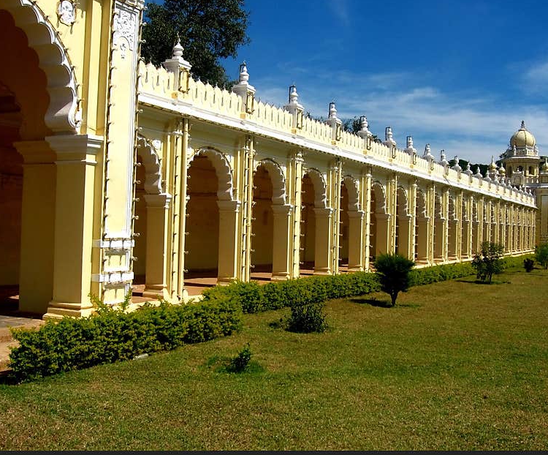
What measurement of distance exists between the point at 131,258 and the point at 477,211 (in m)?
26.3

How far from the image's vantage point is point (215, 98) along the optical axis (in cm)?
1281

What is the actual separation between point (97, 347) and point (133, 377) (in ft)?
2.05

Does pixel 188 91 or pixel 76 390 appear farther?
pixel 188 91

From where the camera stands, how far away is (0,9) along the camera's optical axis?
9.38m

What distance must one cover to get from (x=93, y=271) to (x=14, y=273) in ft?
16.7

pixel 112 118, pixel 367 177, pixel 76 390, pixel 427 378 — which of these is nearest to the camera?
pixel 76 390

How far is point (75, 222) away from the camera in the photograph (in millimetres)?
8746

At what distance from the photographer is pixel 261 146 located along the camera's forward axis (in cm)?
1457

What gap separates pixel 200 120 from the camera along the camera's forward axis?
477 inches

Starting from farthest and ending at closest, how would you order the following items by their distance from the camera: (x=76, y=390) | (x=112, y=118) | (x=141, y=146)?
(x=141, y=146) → (x=112, y=118) → (x=76, y=390)

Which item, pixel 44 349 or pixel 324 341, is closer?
pixel 44 349

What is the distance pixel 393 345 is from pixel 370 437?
14.9 feet

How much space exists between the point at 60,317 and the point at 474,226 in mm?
27589

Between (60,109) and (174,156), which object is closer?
(60,109)

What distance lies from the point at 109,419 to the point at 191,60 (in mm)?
24859

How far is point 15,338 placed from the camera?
6.52 m

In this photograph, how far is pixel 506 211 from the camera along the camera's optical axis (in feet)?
128

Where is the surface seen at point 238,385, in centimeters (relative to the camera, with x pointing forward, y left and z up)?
(693, 40, -179)

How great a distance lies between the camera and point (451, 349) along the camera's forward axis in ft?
31.5

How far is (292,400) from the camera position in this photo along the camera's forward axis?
6433mm

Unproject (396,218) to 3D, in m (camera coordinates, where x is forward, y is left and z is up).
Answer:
(23.20, -4.66, 0.35)

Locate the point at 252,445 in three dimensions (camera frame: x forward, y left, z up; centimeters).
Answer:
(508, 18, -181)
